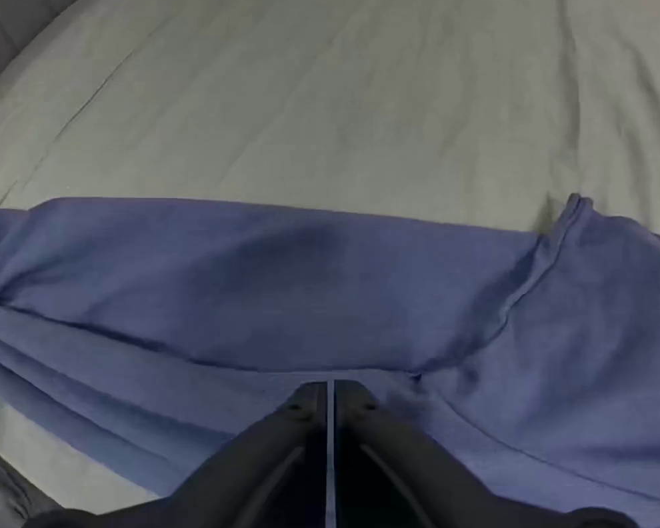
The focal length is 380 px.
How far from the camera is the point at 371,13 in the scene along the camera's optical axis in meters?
0.325

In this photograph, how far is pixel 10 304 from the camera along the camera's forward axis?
0.725 feet

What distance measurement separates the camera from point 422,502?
0.201ft

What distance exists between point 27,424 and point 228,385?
0.156m

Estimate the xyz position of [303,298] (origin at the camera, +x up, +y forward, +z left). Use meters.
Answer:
(-0.018, 0.193, 0.014)

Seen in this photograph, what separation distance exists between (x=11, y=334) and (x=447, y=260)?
28.5 cm

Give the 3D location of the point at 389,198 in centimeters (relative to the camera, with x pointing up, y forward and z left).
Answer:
(3.9, 22.0, -3.5)

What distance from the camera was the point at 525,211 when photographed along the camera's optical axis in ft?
0.655

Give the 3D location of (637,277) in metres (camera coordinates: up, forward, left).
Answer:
(-0.010, 0.155, -0.159)

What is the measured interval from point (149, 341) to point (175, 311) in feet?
0.074

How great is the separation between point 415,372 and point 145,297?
155mm

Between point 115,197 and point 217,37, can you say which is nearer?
point 115,197

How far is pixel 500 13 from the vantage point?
29.8cm

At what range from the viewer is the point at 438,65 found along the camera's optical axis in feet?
0.885

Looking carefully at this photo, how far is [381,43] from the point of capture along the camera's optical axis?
0.296m

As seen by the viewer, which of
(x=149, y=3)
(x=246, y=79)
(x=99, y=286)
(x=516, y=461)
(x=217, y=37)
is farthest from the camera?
(x=149, y=3)

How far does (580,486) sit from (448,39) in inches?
13.33

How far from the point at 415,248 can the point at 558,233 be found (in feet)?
0.259

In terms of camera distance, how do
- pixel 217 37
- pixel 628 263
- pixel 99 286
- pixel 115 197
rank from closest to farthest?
pixel 628 263 < pixel 99 286 < pixel 115 197 < pixel 217 37

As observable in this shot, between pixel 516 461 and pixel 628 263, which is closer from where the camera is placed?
pixel 516 461

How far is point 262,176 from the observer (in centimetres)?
24.5

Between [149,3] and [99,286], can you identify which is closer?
[99,286]

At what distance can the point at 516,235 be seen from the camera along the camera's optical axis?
0.618 feet
